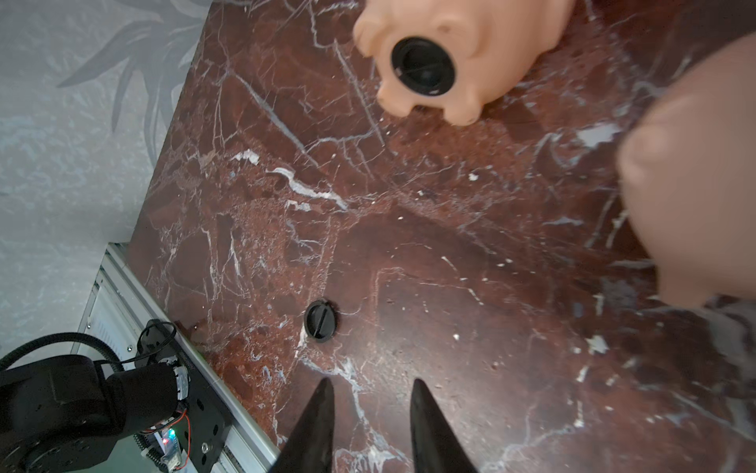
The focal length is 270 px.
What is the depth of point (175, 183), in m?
0.41
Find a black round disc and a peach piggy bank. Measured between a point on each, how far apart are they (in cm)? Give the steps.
Black round disc: at (421, 61), depth ~ 16.9 cm
Peach piggy bank: at (455, 51), depth ~ 14.8 cm
Difference in the image plane ~ 1.7 cm
Depth difference = 16.9 - 14.8 = 2.1 cm
Distance = sqrt(difference in the image plane**2 + depth difference**2) = sqrt(1.7**2 + 2.1**2) = 2.7 cm
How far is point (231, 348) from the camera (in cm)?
30.6
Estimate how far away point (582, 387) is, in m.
0.16
